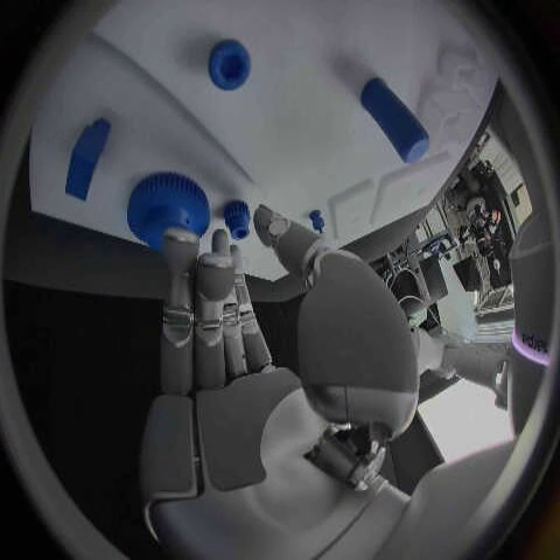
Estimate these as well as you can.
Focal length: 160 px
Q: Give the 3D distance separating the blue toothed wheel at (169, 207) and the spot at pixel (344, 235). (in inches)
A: The segment joining the blue toothed wheel at (169, 207) and the spot at pixel (344, 235) has a length of 9.9 in.
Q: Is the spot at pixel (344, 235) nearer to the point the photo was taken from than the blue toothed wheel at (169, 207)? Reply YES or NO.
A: NO
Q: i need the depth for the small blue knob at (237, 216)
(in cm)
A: The z-distance from the camera to the small blue knob at (237, 216) is 11.6 cm.
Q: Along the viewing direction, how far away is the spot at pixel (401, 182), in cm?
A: The camera sees the spot at pixel (401, 182) at a depth of 14.4 cm.
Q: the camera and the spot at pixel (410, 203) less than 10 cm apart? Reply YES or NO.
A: NO
